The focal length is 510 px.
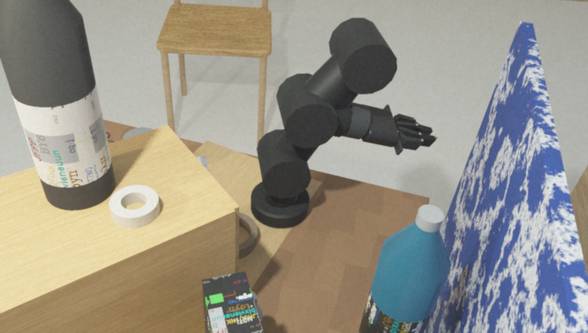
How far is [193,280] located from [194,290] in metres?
0.022

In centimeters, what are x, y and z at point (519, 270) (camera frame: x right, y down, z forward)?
(23.5, 10.8, 52.5)

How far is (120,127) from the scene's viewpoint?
1.187 metres

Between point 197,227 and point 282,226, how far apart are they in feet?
1.158

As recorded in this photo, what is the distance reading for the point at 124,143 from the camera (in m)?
0.748

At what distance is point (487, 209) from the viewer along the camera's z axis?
734 mm

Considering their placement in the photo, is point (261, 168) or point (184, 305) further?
point (261, 168)

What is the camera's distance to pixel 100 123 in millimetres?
602

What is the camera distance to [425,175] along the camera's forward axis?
2150 millimetres

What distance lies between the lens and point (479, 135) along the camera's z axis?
942mm

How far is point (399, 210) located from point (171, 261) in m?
0.547

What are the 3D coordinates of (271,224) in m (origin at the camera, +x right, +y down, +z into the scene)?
(-0.043, 0.111, 0.968)

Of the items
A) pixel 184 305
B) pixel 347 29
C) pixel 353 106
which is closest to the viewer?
pixel 184 305

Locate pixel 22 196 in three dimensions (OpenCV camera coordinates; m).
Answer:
(-0.349, 0.039, 0.650)

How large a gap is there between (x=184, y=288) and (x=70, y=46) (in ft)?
1.134

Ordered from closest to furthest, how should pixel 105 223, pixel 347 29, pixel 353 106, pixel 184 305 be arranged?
pixel 105 223, pixel 184 305, pixel 347 29, pixel 353 106

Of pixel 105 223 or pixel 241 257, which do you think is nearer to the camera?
pixel 105 223

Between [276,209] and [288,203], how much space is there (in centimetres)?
2.5

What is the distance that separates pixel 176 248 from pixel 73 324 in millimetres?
145

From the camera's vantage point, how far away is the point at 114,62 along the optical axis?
268.6cm

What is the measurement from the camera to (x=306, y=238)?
3.159 ft

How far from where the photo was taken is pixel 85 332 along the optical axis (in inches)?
24.30
